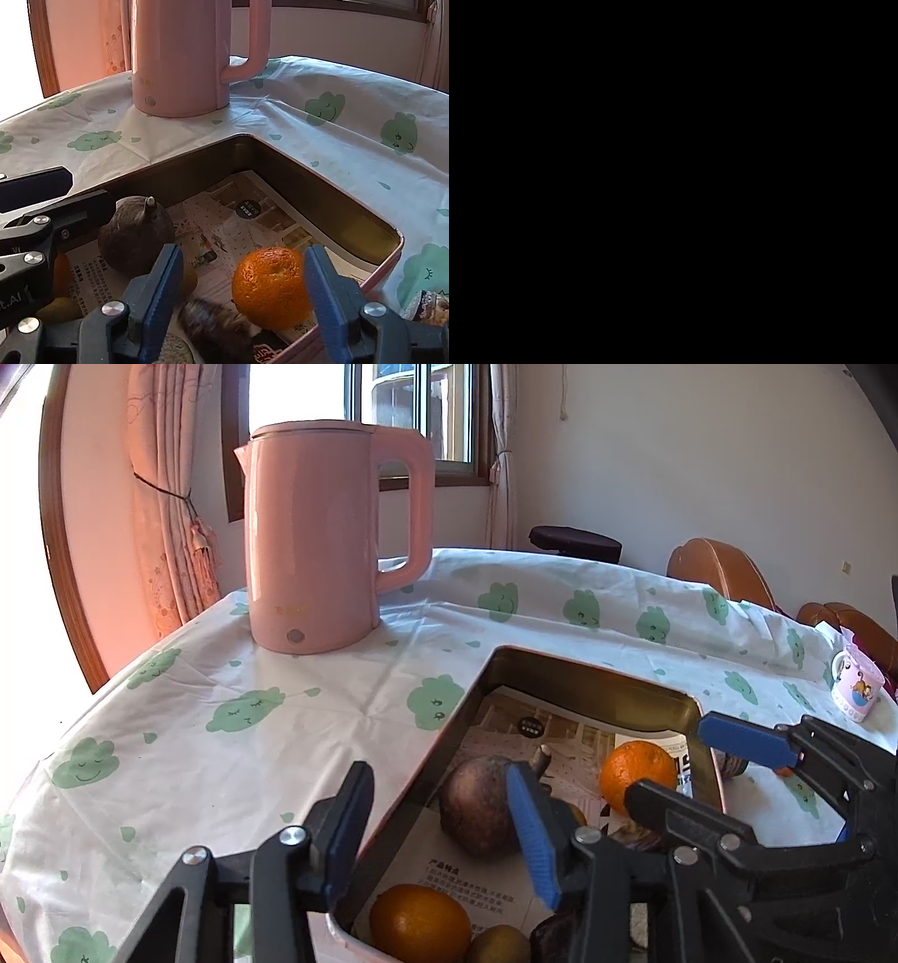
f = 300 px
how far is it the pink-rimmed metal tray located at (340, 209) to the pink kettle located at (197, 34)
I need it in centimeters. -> Best guess: 25.9 cm.
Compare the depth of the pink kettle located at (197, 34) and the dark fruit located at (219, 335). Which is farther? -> It would be the pink kettle.
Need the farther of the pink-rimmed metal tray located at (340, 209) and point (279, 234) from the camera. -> point (279, 234)
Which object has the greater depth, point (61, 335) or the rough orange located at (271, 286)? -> The rough orange located at (271, 286) is more distant.
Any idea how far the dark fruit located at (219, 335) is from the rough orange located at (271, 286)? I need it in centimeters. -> The distance is about 3.6 cm.
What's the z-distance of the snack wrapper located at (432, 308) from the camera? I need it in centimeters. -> Approximately 11.4 cm.
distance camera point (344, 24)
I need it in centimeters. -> Close to 130.2 cm.
